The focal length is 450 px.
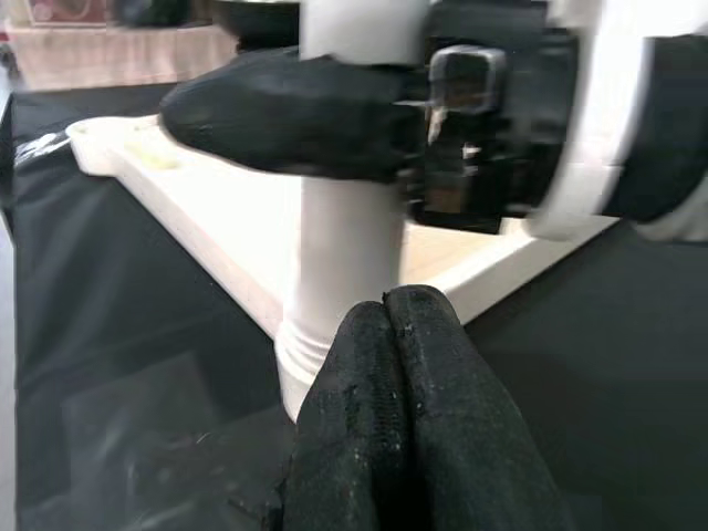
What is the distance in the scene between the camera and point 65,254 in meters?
0.266

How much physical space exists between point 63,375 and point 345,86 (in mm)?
180

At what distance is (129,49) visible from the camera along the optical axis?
0.931m

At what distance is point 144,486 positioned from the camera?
15.5 cm

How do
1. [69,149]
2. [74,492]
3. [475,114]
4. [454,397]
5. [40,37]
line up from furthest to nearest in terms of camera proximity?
[40,37] > [69,149] > [74,492] > [475,114] > [454,397]

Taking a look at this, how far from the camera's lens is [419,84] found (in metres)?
0.094

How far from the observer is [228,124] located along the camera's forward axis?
9.9 centimetres

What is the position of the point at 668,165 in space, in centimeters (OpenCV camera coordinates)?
(6.3, -2.1, 9.0)

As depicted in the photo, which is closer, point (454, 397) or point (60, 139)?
point (454, 397)

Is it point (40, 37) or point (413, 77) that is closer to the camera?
point (413, 77)

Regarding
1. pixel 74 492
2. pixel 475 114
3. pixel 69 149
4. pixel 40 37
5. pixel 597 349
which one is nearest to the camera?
pixel 475 114

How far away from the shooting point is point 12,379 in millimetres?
191

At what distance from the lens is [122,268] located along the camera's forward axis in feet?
0.843

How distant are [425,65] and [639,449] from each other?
0.561ft

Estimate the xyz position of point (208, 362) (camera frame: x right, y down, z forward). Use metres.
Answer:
(-0.068, 0.043, 0.202)

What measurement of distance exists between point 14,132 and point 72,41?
0.615 m

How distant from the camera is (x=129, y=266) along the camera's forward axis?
259 mm

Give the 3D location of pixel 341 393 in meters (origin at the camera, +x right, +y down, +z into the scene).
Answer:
(-0.002, 0.018, 0.064)

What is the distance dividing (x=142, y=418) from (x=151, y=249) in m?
0.127

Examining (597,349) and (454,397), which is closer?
(454,397)

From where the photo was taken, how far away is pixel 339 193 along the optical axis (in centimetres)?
11.9

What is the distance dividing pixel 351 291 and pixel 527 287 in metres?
0.151
